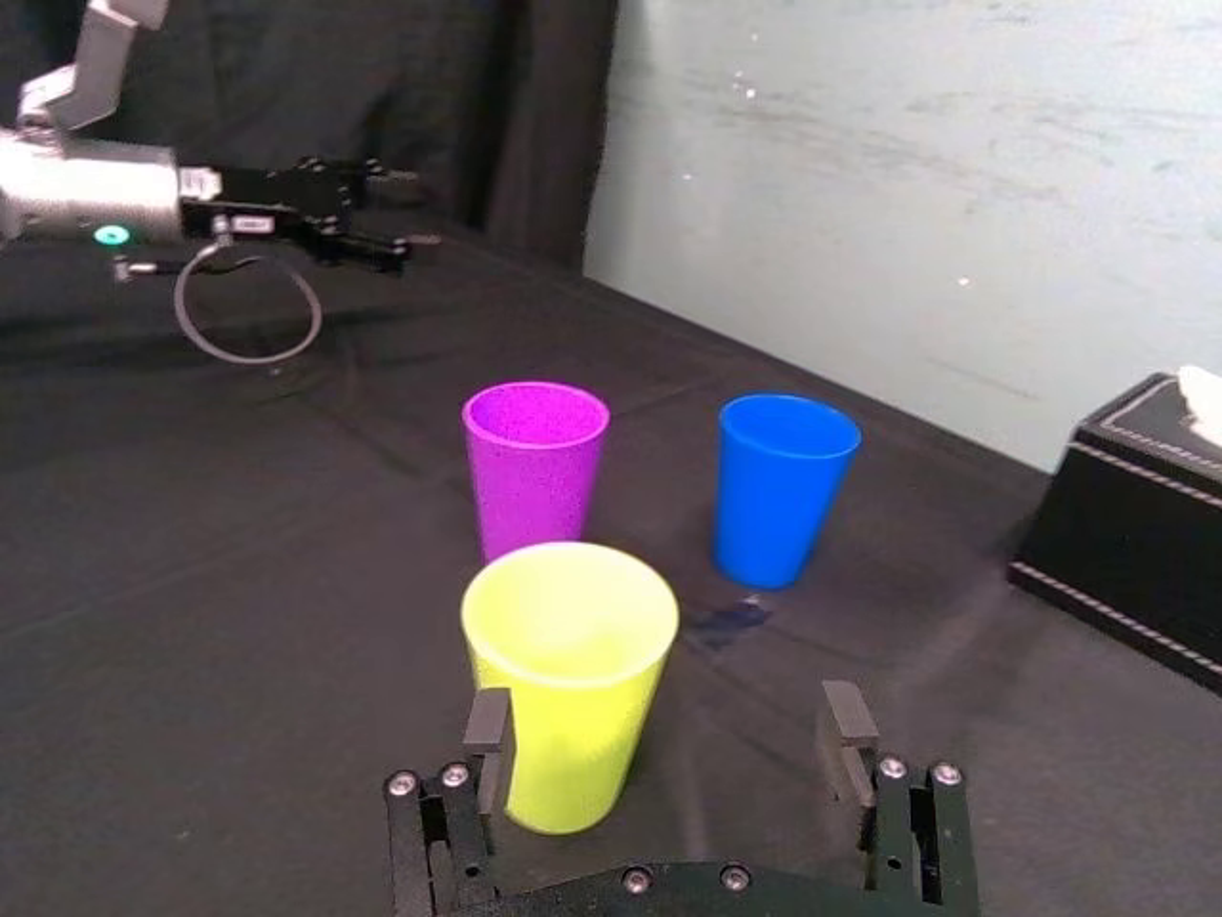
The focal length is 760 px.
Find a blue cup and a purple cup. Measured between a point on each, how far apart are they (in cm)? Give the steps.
Blue cup: pixel (783, 488), depth ~ 33.6 cm
Purple cup: pixel (537, 461), depth ~ 31.4 cm
Difference across the image ~ 10.8 cm
Depth difference = 33.6 - 31.4 = 2.2 cm
Distance = sqrt(difference across the image**2 + depth difference**2) = sqrt(10.8**2 + 2.2**2) = 11.0 cm
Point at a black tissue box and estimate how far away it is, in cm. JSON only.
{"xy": [1146, 554], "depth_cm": 34.5}
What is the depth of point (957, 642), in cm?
35.5
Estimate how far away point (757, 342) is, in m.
0.978
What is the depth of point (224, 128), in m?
0.819
